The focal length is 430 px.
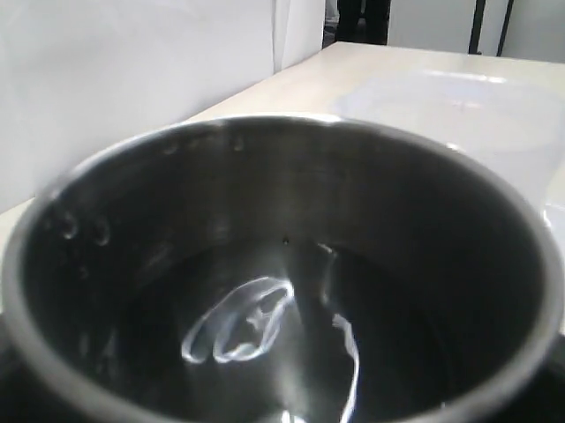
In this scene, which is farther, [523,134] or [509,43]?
[509,43]

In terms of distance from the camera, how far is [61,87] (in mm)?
454

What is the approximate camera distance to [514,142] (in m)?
0.508

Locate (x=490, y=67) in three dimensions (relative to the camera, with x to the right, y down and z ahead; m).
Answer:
(0.369, -0.219, 0.772)

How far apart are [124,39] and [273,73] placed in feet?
1.101

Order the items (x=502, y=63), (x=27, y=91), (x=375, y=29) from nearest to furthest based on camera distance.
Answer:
(x=27, y=91)
(x=502, y=63)
(x=375, y=29)

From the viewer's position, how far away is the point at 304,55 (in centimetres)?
87.4

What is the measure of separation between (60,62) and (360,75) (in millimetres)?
488

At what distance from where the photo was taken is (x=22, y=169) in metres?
0.439

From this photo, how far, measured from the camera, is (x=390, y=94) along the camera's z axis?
671 mm

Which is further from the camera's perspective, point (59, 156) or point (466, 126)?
point (466, 126)

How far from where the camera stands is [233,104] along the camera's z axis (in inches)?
26.10

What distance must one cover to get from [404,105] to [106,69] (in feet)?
1.314

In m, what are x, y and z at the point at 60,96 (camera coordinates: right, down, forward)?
(-0.229, -0.099, 0.455)

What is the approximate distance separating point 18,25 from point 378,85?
0.509 meters

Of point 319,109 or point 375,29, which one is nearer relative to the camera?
point 319,109

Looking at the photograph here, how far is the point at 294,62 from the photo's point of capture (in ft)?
2.775

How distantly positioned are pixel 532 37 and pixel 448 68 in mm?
1377

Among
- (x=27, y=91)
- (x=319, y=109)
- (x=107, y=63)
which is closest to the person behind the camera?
(x=27, y=91)

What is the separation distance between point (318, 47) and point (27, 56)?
0.617 meters

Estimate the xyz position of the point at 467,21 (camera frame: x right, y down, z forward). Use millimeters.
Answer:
(797, -727, 1871)

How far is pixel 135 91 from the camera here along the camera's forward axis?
0.536 metres

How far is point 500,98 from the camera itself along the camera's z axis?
0.636 m
